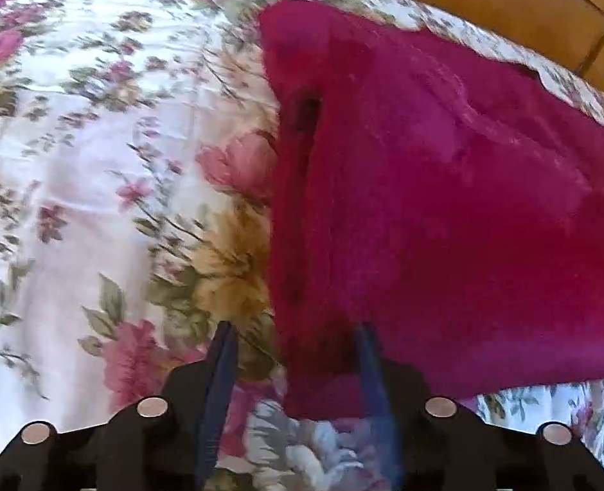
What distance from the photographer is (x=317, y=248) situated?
0.451 ft

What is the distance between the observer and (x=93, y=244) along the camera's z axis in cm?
15.2

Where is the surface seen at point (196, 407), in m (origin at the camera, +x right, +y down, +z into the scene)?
(-0.023, 0.035, 0.079)

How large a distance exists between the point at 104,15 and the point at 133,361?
0.966 ft

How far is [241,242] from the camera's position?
6.85 inches

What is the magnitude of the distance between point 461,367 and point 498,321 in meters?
0.024

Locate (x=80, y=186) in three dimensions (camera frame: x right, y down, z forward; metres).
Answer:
(-0.105, -0.027, 0.166)

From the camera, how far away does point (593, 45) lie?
53.7 centimetres

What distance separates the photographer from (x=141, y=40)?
25.7 centimetres

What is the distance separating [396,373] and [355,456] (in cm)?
8.1

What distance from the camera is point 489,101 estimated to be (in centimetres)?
27.5

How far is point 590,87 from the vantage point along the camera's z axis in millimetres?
520

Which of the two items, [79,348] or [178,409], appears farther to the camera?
[79,348]

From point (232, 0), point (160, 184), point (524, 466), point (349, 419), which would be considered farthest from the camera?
point (232, 0)

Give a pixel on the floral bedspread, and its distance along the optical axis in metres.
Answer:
[28, 167], 0.162 metres

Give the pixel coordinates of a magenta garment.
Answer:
[478, 218]

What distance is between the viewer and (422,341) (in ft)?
0.442

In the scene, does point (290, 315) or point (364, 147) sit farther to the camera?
point (364, 147)

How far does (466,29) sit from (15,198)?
21.01 inches
